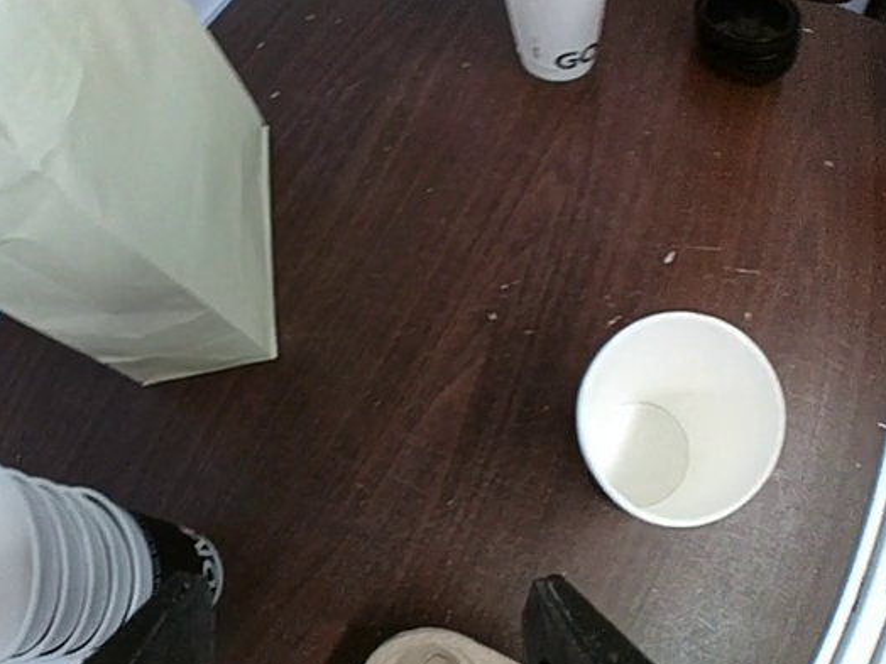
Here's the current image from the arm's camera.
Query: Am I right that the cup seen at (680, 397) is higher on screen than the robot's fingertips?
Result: Yes.
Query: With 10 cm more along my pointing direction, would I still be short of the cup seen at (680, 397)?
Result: Yes.
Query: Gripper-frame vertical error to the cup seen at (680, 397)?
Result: The gripper should go 6.7 cm down.
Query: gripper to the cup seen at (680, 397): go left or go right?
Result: Right, no doubt.
